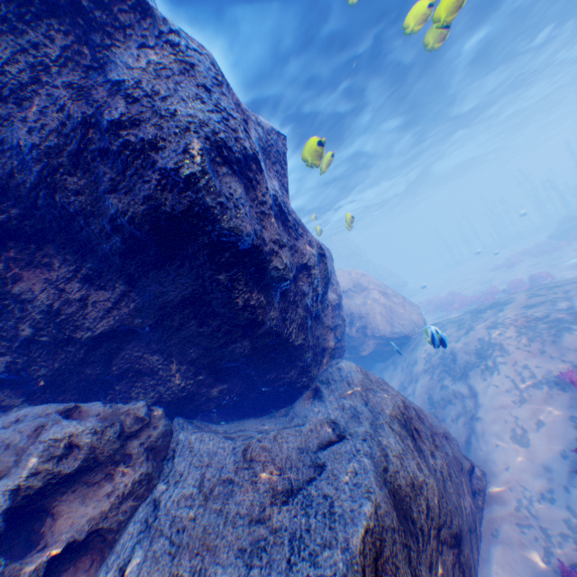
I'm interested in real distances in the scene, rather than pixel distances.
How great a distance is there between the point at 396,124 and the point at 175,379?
20.0 meters

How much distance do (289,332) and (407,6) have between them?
1242 centimetres

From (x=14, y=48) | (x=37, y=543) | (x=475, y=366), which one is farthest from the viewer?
(x=475, y=366)

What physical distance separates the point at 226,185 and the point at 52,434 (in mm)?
3442

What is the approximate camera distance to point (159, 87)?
10.4 ft

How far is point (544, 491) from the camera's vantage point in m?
5.15

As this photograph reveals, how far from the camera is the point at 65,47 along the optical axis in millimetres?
3061

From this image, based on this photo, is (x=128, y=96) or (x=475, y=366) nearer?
(x=128, y=96)

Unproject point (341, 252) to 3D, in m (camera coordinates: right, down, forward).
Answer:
(7.86, -5.31, 43.00)

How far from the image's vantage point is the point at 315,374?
5.82m

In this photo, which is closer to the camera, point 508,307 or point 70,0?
point 70,0

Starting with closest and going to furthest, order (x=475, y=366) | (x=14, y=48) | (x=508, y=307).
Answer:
(x=14, y=48) → (x=475, y=366) → (x=508, y=307)

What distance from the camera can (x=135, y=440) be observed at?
3.77 m

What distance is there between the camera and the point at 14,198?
129 inches

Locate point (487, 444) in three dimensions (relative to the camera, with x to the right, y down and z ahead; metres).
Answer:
(4.45, 3.48, 6.46)

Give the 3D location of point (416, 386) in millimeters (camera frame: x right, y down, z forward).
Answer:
(4446, 3409, 10055)

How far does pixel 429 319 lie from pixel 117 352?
72.2 feet

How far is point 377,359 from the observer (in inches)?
547

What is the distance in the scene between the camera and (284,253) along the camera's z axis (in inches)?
167

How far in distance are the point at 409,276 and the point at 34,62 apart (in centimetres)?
8188

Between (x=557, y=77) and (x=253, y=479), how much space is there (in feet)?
122

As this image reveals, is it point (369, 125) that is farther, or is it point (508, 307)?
point (369, 125)

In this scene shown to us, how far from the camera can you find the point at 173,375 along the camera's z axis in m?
4.69
